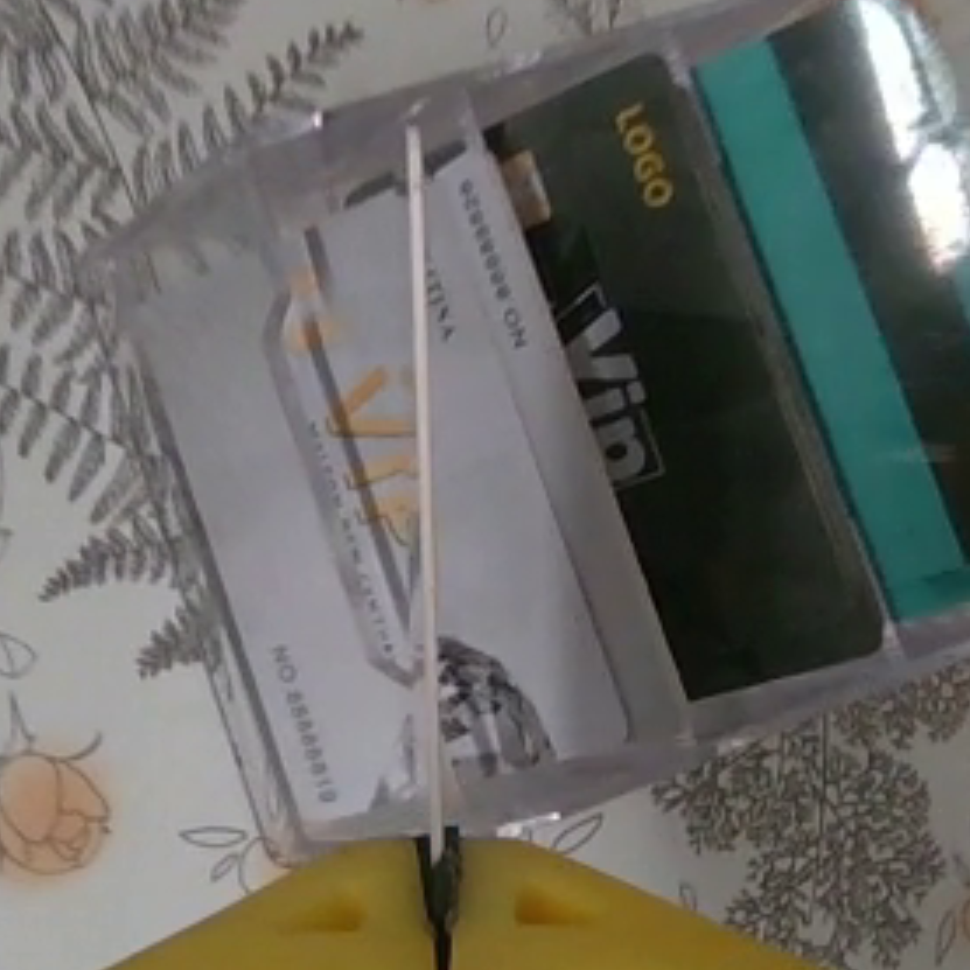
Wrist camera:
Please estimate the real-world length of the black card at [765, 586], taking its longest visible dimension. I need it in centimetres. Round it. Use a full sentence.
The estimate for the length of the black card at [765, 586] is 9 centimeters.
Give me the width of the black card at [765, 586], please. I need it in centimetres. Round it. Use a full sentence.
For the black card at [765, 586], the width is 3 centimeters.
